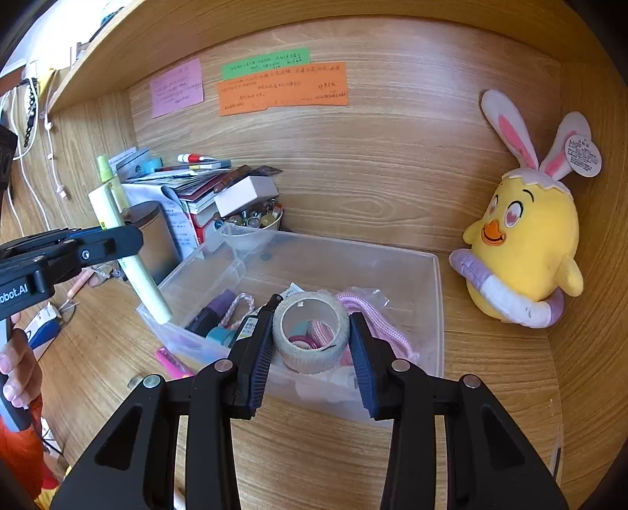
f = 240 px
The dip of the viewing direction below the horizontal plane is 36 deg.
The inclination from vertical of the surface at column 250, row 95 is 2 deg.
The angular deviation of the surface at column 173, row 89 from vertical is 1 deg.
